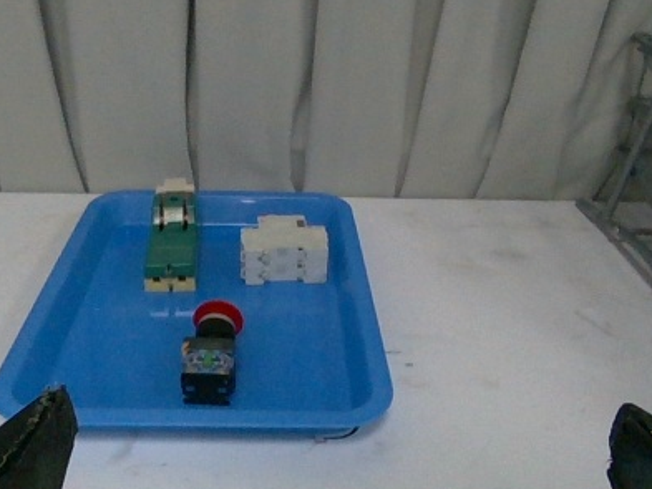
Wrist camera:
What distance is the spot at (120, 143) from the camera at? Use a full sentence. In this image, the depth of the spot at (120, 143) is roughly 69.1 cm.
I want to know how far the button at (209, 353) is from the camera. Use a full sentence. The camera's distance to the button at (209, 353) comes out to 46.0 cm.
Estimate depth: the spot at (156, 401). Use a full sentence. The camera sees the spot at (156, 401) at a depth of 45.8 cm.
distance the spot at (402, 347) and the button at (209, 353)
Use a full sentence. The distance from the spot at (402, 347) to the button at (209, 353) is 15.9 cm.
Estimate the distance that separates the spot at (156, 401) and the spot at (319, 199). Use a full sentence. From the spot at (156, 401) to the spot at (319, 199) it is 29.6 cm.
